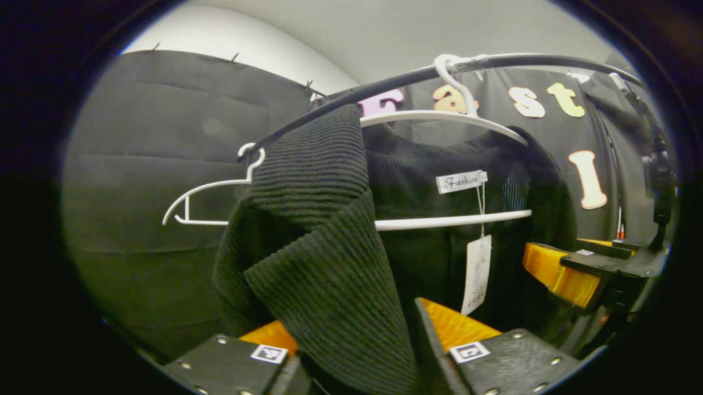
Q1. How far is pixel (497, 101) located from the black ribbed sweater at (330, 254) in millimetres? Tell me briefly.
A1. I'd say 1126 millimeters.

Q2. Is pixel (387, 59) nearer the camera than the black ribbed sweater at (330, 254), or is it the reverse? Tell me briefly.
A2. The black ribbed sweater at (330, 254), by the look of it.

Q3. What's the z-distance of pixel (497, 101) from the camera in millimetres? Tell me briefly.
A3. Pixel (497, 101) sits about 729 millimeters away.

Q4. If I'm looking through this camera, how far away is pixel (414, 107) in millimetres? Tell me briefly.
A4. Its depth is about 1015 millimeters.

